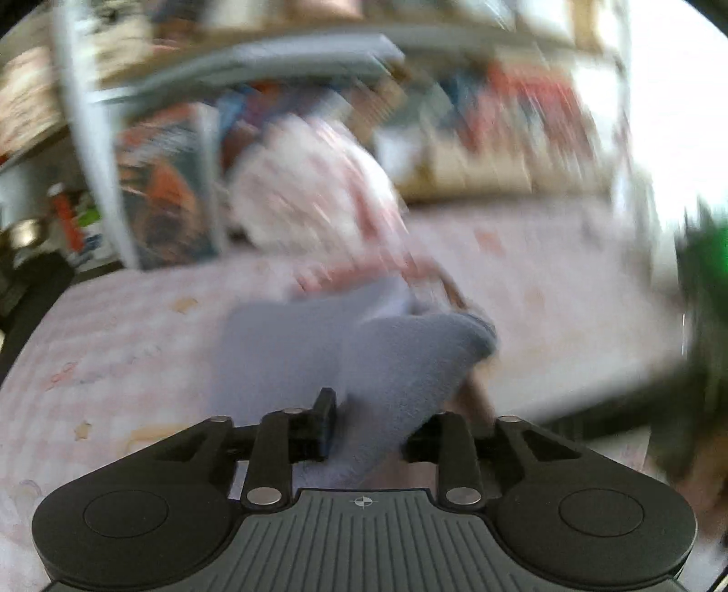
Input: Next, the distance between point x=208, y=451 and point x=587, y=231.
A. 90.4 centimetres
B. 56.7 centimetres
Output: B
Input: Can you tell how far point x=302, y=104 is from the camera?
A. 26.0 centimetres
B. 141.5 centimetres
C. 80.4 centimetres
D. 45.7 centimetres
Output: D
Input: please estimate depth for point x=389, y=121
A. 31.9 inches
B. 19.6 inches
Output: B
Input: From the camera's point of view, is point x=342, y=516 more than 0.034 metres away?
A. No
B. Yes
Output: B
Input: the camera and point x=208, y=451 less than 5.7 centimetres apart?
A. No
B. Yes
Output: A
